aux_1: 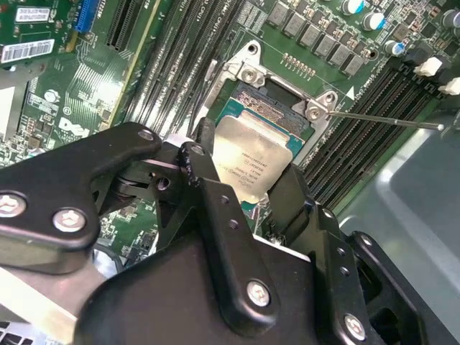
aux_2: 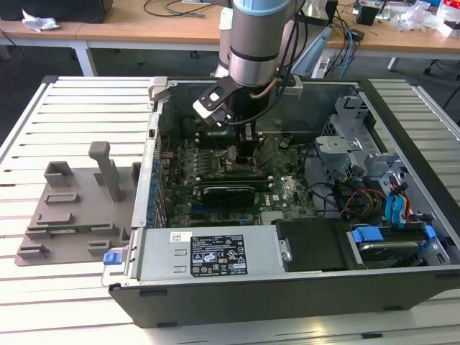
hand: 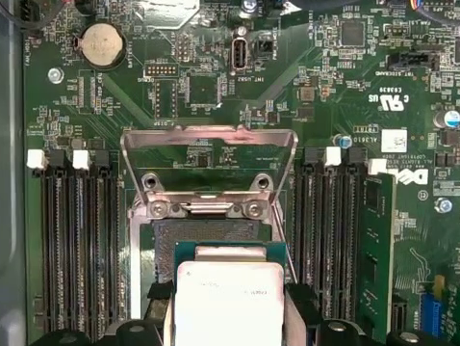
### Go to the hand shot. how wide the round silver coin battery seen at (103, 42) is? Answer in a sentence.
Side to side, the width of the round silver coin battery seen at (103, 42) is about 0.8 inches.

